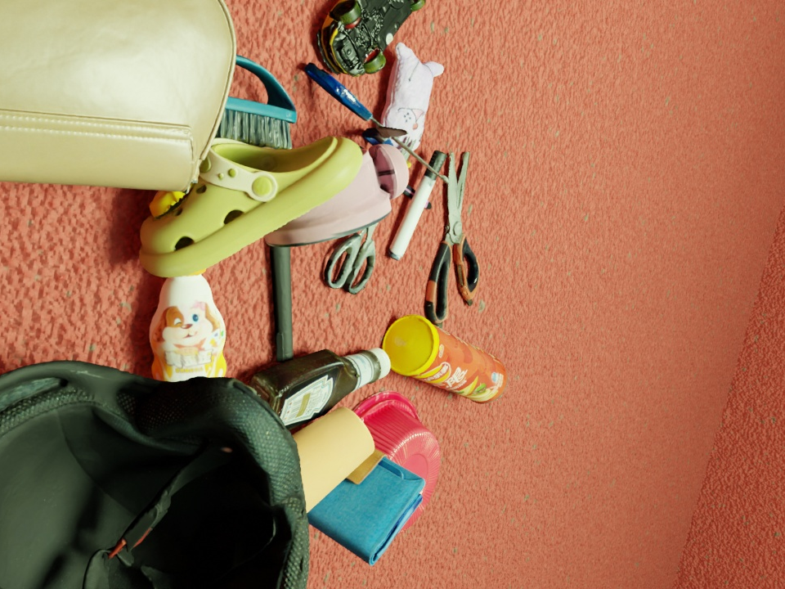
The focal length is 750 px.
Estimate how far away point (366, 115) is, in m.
0.69
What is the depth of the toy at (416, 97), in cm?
78.6
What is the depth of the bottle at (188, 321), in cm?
62.5
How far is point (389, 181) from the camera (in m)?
0.77
